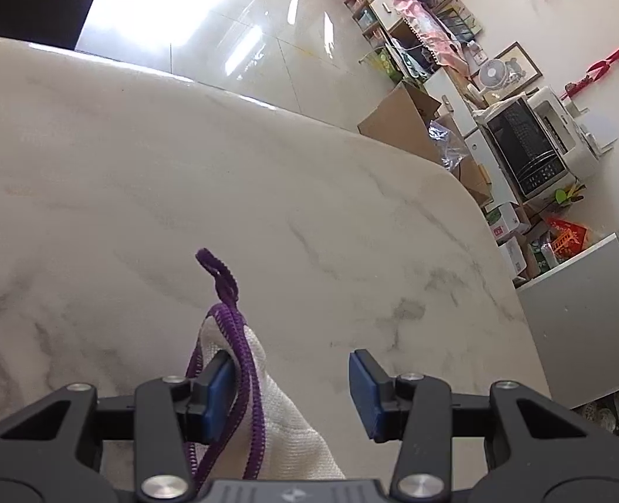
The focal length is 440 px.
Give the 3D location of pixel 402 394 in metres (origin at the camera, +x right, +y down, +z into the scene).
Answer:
(0.023, 0.035, 0.102)

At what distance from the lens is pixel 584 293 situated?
4.524 feet

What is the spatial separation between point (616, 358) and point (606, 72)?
1.471 m

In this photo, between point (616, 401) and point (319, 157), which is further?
point (616, 401)

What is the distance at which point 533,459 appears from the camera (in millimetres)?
63

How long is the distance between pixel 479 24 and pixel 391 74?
0.693 metres

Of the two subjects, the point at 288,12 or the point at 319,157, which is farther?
the point at 288,12

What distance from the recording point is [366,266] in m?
0.286

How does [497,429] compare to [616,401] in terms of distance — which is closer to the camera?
[497,429]

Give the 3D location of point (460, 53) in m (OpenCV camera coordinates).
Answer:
(0.923, -1.203, 2.355)

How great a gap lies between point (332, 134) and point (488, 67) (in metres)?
2.264

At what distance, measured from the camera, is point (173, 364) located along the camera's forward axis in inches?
6.74

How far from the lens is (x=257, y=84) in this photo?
5.546ft

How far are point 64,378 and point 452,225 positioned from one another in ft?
1.167

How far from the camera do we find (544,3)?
2.017 metres

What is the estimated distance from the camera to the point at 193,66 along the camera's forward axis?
4.891 feet

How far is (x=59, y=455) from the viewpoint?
0.061 m
